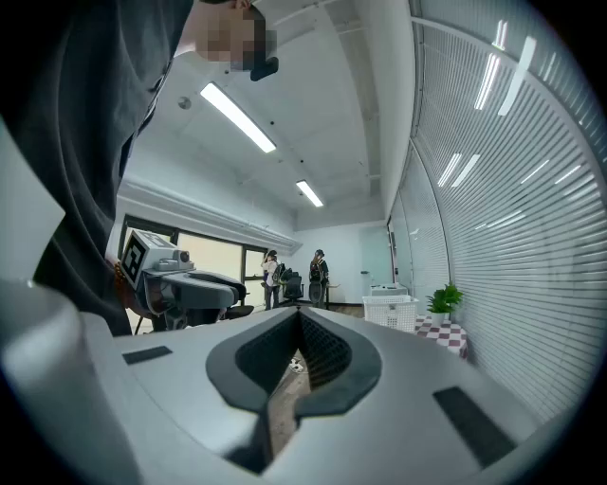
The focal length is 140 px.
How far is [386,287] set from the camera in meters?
2.347

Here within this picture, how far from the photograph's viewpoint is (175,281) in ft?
0.457

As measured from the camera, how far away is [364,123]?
2.015 meters

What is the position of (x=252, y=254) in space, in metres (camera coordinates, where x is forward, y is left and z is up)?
(3.860, 1.369, -0.412)

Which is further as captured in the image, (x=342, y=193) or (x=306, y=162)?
(x=342, y=193)

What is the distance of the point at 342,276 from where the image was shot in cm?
419.3

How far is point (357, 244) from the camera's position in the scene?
4.185 metres

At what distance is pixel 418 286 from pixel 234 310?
9.202 feet

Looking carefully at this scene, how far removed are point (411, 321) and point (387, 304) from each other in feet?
0.684

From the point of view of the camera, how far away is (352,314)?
10.747ft

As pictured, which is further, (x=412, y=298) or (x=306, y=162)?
(x=306, y=162)

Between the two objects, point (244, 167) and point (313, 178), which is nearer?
point (244, 167)

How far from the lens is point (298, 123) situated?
6.716 ft

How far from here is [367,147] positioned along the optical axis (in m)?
2.567

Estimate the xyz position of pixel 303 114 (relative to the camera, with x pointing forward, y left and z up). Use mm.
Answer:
(1871, -17, 2017)

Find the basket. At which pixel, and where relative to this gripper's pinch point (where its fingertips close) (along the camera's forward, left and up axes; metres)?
(391, 310), offset (0.645, -0.558, -0.385)

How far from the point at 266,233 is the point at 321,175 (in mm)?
2035

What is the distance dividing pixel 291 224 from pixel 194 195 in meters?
3.305
